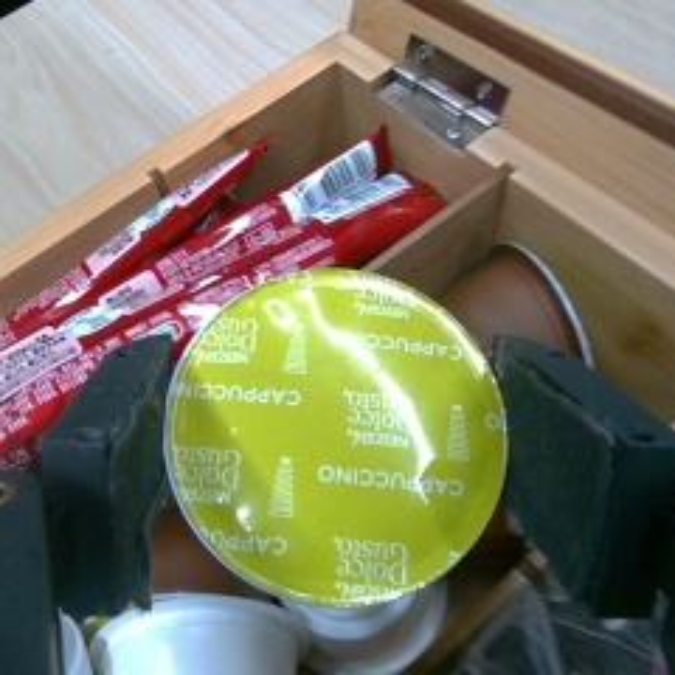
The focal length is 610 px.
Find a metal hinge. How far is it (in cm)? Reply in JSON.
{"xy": [437, 91], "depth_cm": 17.7}
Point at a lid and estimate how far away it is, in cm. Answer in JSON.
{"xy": [338, 417], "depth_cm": 8.1}
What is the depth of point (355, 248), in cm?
16.7
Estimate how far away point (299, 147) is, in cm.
20.2
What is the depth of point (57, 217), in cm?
17.7
